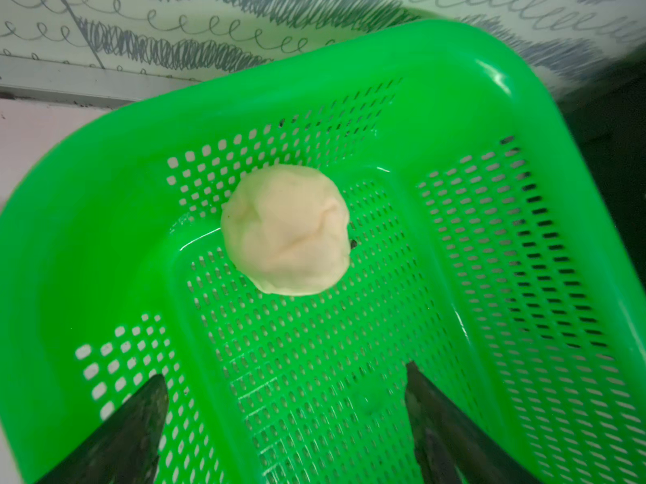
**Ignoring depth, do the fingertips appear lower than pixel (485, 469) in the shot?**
no

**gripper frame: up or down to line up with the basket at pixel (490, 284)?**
down

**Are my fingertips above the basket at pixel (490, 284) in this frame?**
no

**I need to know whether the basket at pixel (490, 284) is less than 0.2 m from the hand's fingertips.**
yes

